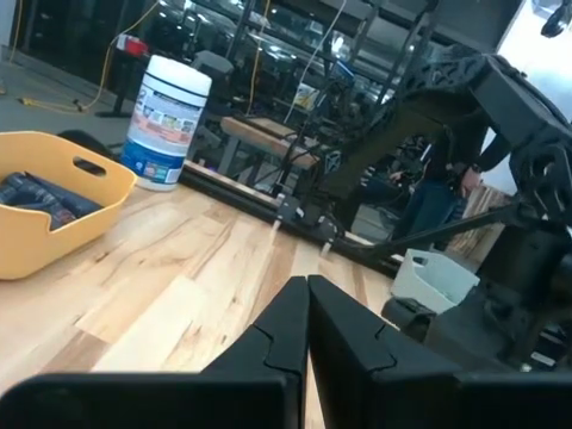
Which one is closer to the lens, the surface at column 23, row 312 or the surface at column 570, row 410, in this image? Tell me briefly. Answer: I'd say the surface at column 570, row 410.
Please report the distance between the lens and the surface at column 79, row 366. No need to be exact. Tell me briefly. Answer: The camera is 28 centimeters from the surface at column 79, row 366.
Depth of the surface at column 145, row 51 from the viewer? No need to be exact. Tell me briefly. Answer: 446 centimeters.
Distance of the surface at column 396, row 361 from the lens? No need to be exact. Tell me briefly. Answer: I'd estimate 6 centimeters.
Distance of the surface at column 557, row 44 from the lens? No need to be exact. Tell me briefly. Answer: That's 412 centimeters.
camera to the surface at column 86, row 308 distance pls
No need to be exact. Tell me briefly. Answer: Close to 34 centimeters.
